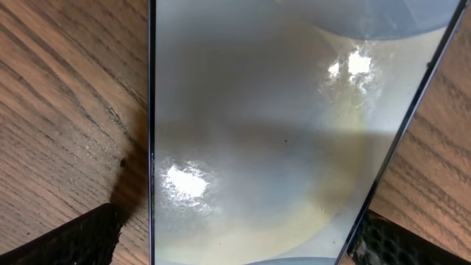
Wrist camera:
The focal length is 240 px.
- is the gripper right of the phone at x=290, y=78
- No
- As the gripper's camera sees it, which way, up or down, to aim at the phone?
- Up
